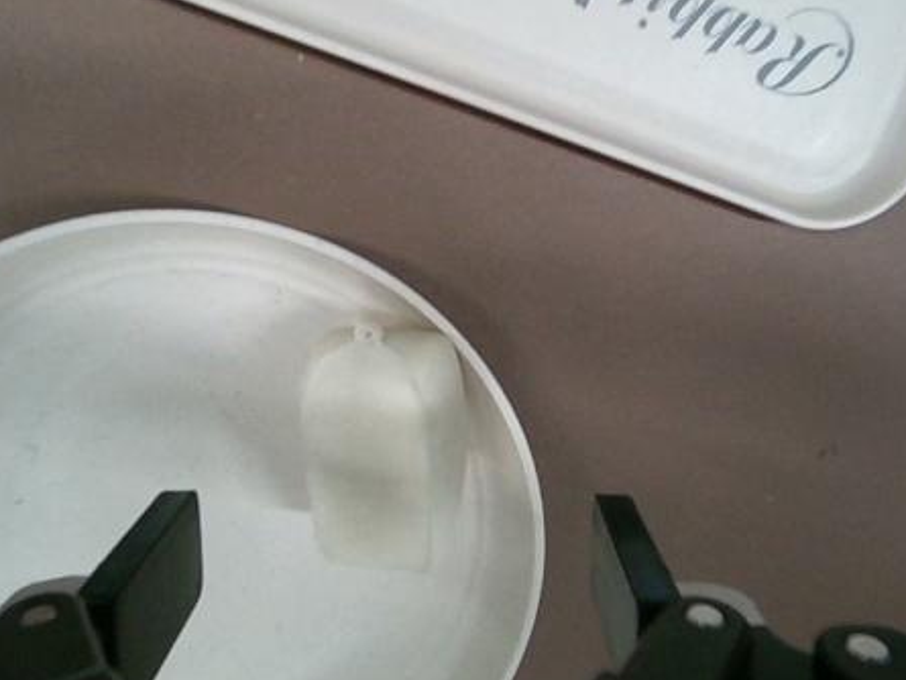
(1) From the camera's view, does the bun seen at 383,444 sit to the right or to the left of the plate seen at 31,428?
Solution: right
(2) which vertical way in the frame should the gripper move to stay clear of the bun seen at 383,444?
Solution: down
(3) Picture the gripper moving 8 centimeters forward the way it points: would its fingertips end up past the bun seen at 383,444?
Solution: yes
